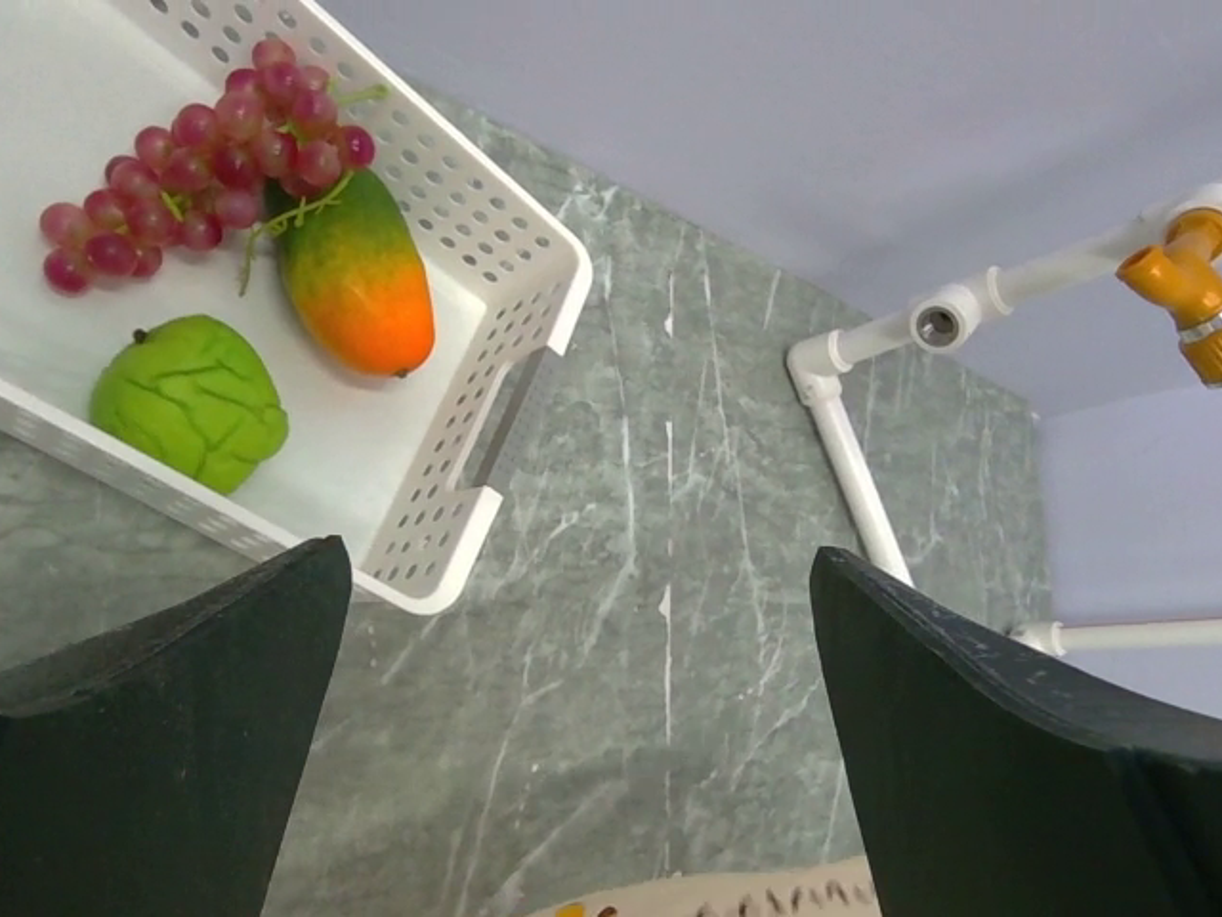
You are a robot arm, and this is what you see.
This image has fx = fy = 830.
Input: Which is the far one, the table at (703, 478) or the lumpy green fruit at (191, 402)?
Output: I'd go with the table.
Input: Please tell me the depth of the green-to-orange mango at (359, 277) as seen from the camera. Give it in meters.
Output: Somewhere near 0.37 m.
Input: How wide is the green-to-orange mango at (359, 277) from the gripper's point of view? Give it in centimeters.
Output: It measures about 6 cm.
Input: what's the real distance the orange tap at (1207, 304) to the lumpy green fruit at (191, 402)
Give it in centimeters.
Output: About 44 cm.
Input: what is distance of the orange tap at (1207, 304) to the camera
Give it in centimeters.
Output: 37 cm, roughly.
